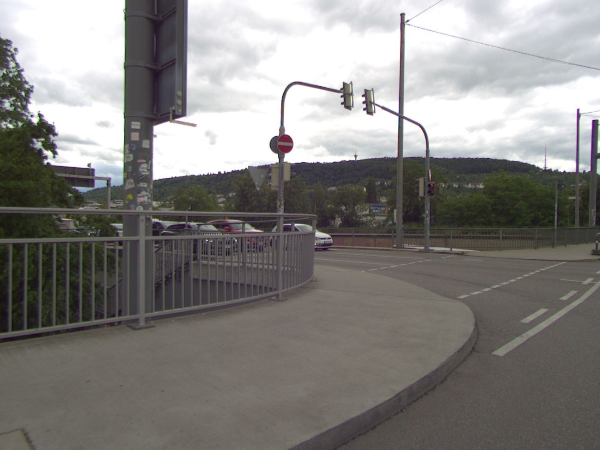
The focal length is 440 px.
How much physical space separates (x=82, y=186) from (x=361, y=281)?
44674mm

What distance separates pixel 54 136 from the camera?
13.3 m

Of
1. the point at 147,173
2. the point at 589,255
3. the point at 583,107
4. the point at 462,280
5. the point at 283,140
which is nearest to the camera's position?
the point at 147,173

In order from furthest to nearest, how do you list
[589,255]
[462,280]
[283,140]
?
[589,255]
[283,140]
[462,280]

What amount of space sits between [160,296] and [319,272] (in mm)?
8488

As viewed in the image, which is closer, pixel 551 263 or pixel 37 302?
pixel 37 302

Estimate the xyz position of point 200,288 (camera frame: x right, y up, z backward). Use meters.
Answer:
(-3.37, -2.04, -14.94)

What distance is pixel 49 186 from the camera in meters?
13.6

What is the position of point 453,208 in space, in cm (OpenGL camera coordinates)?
(2315, 236, -6813)

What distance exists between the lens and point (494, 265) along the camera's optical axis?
15.9m

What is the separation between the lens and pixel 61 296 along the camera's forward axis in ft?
39.3

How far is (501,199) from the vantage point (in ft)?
204

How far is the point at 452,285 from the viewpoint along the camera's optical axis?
424 inches

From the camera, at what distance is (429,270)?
13.6 m

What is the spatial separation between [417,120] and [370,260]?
7576 millimetres

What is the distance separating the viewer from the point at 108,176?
47.1 metres

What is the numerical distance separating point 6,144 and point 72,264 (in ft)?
33.0

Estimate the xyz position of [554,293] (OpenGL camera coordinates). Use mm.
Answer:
(5358, -1392, -9608)

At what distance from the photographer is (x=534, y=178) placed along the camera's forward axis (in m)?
63.3

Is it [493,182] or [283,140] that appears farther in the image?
[493,182]

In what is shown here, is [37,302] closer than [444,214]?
Yes

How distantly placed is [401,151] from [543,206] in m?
47.3

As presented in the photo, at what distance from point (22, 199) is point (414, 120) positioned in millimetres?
15963
